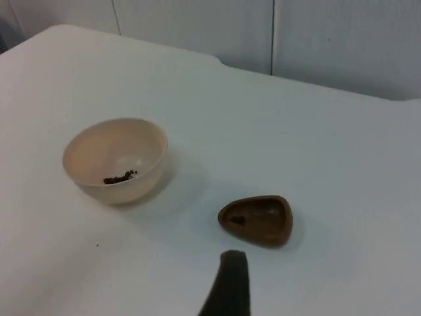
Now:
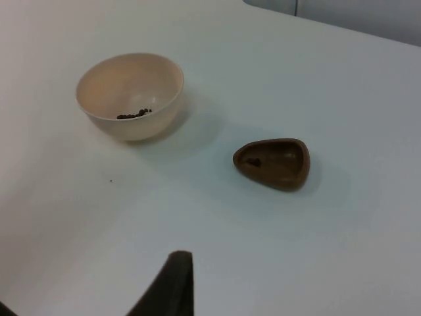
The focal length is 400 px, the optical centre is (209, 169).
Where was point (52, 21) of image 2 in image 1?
[39, 89]
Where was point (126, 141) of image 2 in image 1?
[112, 204]
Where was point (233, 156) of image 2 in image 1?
[218, 215]
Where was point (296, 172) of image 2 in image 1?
[279, 229]
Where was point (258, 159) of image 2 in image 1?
[242, 217]
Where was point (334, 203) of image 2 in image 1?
[318, 258]
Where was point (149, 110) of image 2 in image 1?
[135, 172]
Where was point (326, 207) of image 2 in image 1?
[311, 263]
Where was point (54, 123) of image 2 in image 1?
[40, 189]
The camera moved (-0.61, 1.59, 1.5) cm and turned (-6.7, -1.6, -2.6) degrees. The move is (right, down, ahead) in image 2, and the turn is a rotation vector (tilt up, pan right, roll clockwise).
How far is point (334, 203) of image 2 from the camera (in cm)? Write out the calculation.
In image 1: (318, 258)
Lens distortion: small
Without the rotation = (318, 258) rotated by (6.7, 1.6, 2.6) degrees = (325, 215)
Shift in y = 215 − 203 = 12 px
Pixels from centre = 215 − 169 = 46 px
Depth = (focal length × move down − pixels from centre × move ahead) / shift = (400 × 1.59 − 46 × 1.5) / 12 = (636 − 69) / 12 = 567 / 12 = 47.2 cm
